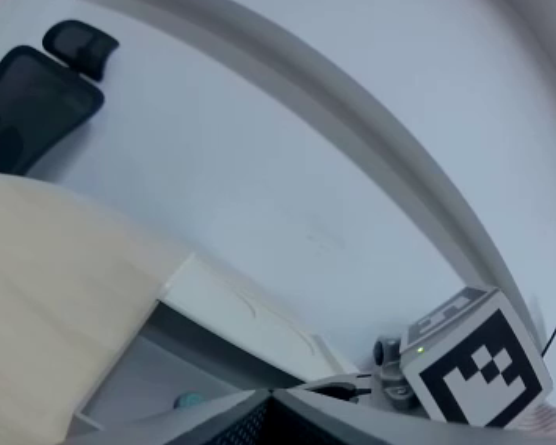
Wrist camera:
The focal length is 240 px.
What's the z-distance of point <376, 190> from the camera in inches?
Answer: Approximately 34.8in
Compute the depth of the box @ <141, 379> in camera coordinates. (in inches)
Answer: Approximately 6.0in
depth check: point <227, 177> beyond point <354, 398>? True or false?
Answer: True
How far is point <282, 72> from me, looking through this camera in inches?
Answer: Approximately 33.0in
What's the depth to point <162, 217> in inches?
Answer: Approximately 32.0in
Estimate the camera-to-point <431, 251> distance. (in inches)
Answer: Approximately 36.0in
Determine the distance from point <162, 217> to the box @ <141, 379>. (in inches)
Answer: Approximately 29.3in
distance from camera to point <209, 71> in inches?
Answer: Approximately 32.0in
